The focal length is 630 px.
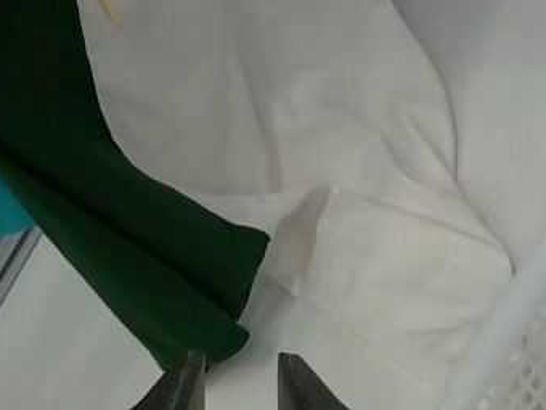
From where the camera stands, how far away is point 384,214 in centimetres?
55.1

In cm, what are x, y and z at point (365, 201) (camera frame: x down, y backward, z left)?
(-0.2, -57.2, -8.2)

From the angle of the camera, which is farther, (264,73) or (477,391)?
(264,73)

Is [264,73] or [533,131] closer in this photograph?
[533,131]

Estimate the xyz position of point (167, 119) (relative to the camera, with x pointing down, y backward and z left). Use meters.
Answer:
(-0.060, -0.460, 0.076)

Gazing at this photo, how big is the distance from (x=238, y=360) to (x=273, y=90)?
0.815ft

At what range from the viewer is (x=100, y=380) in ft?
2.059

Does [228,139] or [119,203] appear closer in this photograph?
[119,203]

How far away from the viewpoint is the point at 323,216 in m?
0.590

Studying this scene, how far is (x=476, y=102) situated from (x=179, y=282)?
31.4 centimetres

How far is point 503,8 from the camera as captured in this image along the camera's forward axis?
0.634m

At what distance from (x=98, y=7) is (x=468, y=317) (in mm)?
329

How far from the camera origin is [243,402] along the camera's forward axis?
0.515 meters

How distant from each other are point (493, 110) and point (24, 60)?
0.386m

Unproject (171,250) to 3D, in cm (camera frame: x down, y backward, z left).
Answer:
(3.3, -45.8, 7.5)

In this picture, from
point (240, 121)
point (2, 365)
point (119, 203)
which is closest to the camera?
point (119, 203)

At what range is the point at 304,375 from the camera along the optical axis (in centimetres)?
12.0

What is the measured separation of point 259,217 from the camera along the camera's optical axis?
1.656 feet

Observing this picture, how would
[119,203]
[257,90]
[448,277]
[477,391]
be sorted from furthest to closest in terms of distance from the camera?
1. [257,90]
2. [448,277]
3. [119,203]
4. [477,391]

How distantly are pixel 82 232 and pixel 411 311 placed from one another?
0.813 ft

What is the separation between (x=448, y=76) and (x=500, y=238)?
19.9 cm

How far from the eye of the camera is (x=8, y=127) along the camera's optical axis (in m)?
0.377

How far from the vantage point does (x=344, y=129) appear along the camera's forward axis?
61.9 cm
